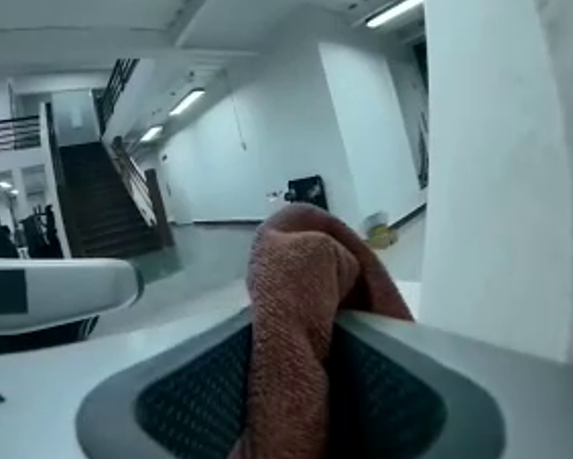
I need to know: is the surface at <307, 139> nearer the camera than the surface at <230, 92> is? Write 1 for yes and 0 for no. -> 1
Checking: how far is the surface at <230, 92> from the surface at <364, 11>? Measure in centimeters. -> 217
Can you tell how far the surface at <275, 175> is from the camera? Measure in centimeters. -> 393
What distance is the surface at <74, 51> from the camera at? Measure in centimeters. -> 218
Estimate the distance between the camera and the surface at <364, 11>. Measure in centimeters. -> 288
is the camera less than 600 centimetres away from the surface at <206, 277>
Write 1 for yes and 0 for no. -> 1
